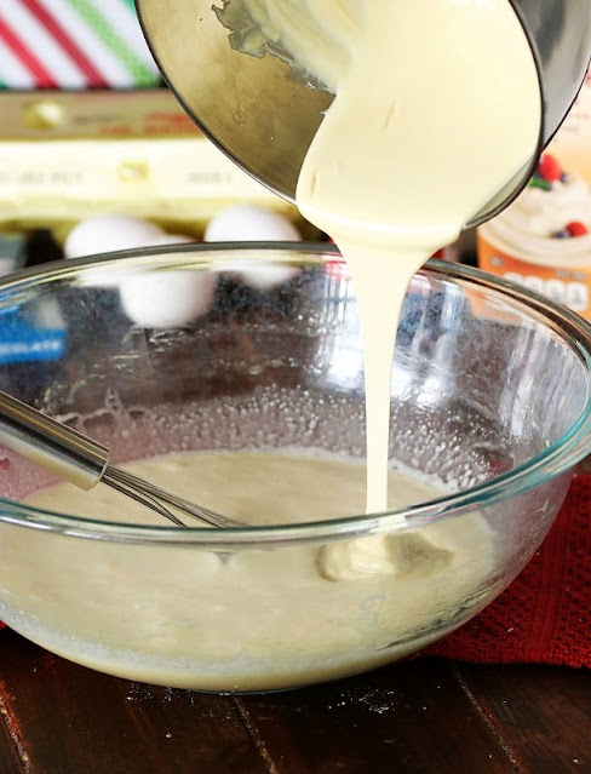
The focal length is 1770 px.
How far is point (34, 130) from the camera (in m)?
0.998
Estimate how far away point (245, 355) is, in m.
0.781
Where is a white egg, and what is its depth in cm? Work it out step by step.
Location: (108, 242)
Opposite edges: (66, 257), (154, 223)
Size in the image = √((154 − 66)² + (257 − 223)²) = 94 px
Real size ≈ 5.0 cm
Depth = focal length × real size ÷ size in the image = 1770 × 5.0 ÷ 94 = 94.1 cm
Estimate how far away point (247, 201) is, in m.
0.986
